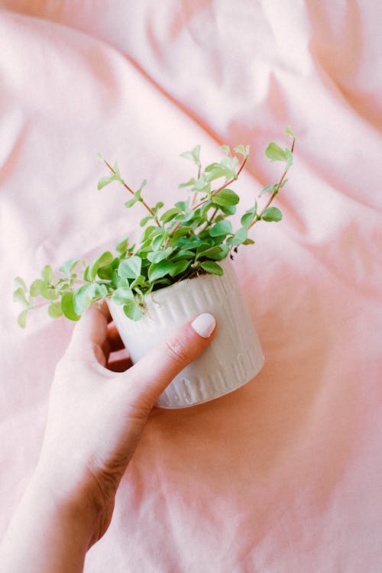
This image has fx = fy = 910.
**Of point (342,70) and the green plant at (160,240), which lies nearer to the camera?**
The green plant at (160,240)

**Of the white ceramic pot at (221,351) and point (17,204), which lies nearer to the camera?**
The white ceramic pot at (221,351)

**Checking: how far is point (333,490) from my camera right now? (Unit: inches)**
~22.6 inches

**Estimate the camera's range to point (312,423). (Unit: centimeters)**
~58.8 centimeters

